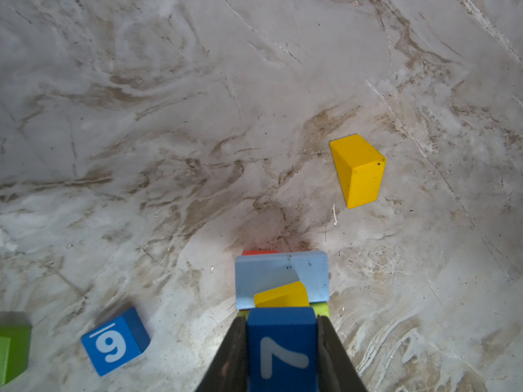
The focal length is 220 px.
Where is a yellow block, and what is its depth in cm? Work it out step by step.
Position in the image: (358, 170)
Endpoints: (352, 135), (371, 201)
Size in pixels = √((371 - 352)² + (201 - 135)²) = 69 px
Physical size ≈ 5.7 cm
Distance from the camera = focal length · physical size / size in pixels = 220 · 5.7 / 69 = 18.2 cm
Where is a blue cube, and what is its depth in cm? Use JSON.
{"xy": [282, 356], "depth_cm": 8.7}
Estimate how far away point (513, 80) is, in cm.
22.6
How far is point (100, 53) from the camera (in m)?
0.170
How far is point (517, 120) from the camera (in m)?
0.225
